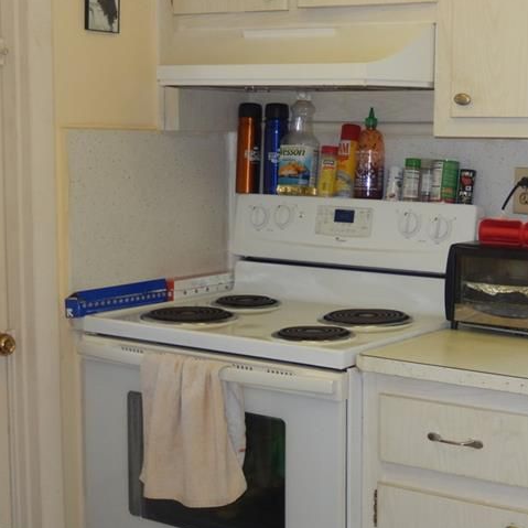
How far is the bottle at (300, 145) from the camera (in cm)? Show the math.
Edges: (301, 94), (295, 195)
Actual span ≈ 26.9 cm
Span in pixels = √((301 - 295)² + (195 - 94)²) = 101 px
Focal length ≈ 1150 px
Depth = focal length × actual span / span in pixels = 1150 × 26.9 / 101 = 306.3 cm
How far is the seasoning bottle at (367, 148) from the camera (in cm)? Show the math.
Edges: (372, 107), (368, 199)
Actual span ≈ 23.6 cm
Span in pixels = √((372 - 368)² + (199 - 107)²) = 92 px
Depth = focal length × actual span / span in pixels = 1150 × 23.6 / 92 = 295.0 cm
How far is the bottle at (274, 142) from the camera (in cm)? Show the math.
Edges: (277, 102), (272, 194)
Actual span ≈ 24.9 cm
Span in pixels = √((277 - 272)² + (194 - 102)²) = 92 px
Depth = focal length × actual span / span in pixels = 1150 × 24.9 / 92 = 311.2 cm
